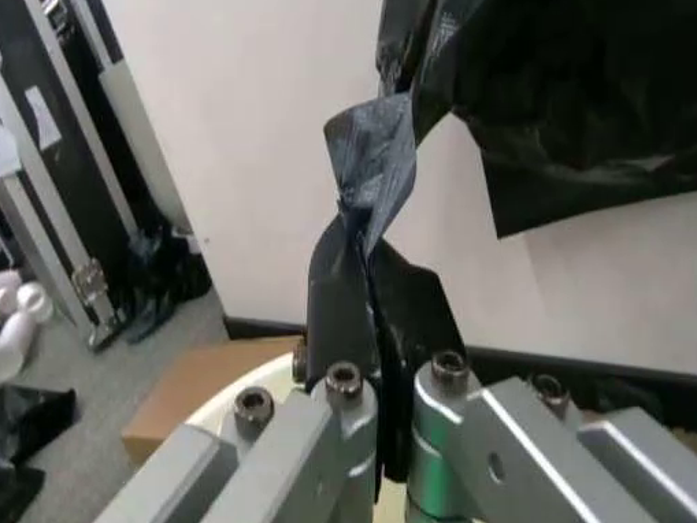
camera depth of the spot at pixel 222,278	0.887 metres
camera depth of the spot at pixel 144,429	0.746 metres
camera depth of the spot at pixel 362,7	0.495 metres
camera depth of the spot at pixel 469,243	0.545 metres
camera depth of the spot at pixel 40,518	0.769 metres
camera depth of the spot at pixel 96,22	1.254 metres
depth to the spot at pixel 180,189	0.840 metres
